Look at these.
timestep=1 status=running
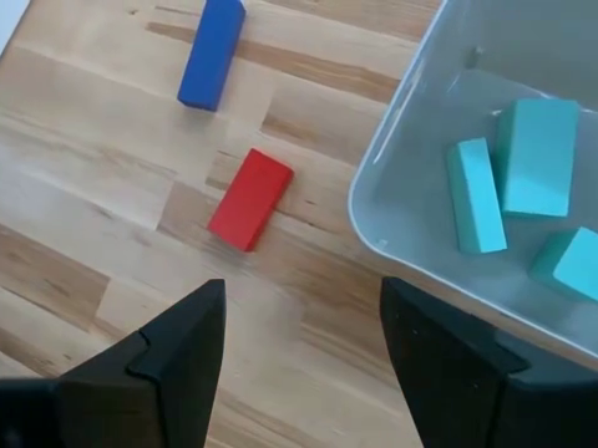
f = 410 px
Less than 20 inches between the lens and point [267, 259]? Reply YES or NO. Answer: YES
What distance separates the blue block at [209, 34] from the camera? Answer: approximately 10.7 inches
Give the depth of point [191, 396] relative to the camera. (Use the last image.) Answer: approximately 2.9 inches
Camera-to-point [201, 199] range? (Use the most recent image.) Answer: approximately 10.9 inches
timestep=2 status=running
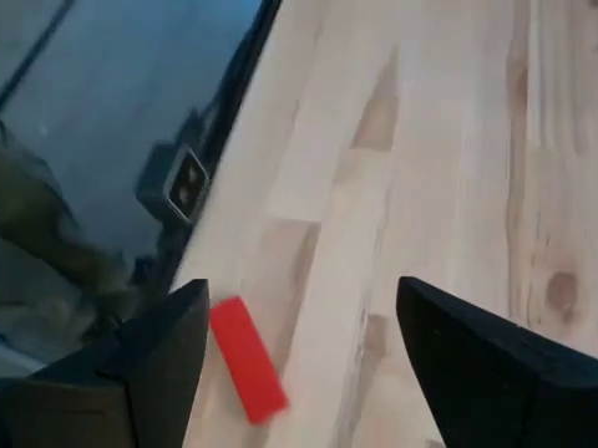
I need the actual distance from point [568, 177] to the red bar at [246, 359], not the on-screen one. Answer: approximately 9.9 inches
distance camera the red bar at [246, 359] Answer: approximately 9.9 inches
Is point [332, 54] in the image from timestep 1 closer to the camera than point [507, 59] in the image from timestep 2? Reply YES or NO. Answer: YES
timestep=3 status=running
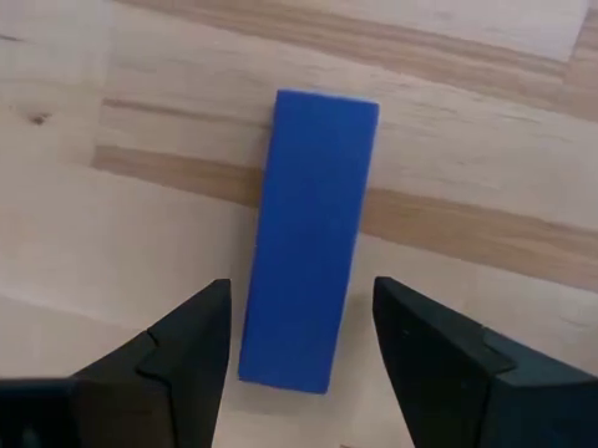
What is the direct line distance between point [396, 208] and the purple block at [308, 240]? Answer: approximately 1.2 inches
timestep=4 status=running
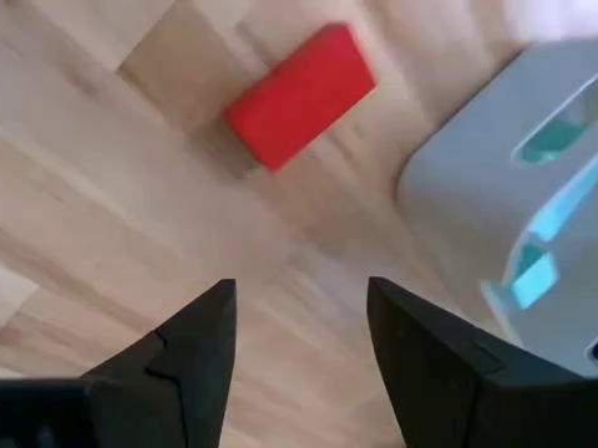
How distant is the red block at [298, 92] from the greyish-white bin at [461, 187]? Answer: approximately 3.2 inches
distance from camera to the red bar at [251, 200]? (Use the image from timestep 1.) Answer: approximately 10.1 inches
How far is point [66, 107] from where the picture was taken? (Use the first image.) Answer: approximately 11.7 inches
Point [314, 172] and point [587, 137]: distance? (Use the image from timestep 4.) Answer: approximately 4.3 inches
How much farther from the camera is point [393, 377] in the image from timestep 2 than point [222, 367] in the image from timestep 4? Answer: 6.4 inches
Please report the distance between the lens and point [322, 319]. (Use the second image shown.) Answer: approximately 10.5 inches
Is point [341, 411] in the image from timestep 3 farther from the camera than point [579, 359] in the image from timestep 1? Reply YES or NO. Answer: NO
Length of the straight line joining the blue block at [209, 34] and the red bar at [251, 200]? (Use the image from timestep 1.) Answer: approximately 4.7 inches
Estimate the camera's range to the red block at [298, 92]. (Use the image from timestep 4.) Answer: approximately 6.4 inches
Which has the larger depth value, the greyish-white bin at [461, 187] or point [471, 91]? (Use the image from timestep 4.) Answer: point [471, 91]
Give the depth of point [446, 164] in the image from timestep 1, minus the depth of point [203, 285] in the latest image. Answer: 2.3 inches
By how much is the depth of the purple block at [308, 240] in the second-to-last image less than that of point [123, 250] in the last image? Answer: 2.9 inches
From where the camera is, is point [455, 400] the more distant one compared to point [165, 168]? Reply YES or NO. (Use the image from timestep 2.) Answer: NO
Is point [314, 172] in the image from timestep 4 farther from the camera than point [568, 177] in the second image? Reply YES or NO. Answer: NO
